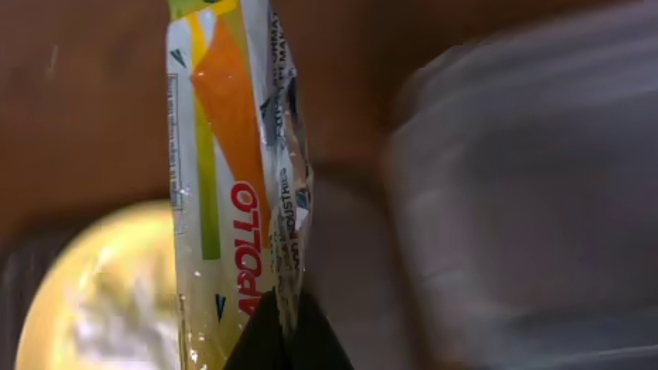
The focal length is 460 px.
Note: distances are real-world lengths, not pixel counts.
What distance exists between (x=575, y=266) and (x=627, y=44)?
0.138m

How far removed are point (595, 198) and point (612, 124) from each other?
0.045 m

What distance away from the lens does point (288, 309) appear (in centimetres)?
8.2

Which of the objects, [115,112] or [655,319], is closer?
[655,319]

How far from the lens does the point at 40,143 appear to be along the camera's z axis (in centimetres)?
33.0

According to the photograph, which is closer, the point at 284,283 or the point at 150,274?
the point at 284,283

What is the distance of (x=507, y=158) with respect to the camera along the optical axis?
0.283 m

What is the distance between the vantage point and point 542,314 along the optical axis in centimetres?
26.4

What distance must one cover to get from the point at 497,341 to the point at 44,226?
30.7cm

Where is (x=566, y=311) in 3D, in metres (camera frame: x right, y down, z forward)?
(0.126, 0.068, 0.264)

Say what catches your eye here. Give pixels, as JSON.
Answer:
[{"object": "wrapper", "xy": [233, 192]}]

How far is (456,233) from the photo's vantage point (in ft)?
0.899

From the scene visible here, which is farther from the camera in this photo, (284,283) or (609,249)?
(609,249)

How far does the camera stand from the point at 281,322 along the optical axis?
0.078 m

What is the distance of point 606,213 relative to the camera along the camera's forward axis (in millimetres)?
273

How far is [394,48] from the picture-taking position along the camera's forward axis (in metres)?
0.309

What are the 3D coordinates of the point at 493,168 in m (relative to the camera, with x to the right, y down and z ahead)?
(0.096, -0.010, 0.283)
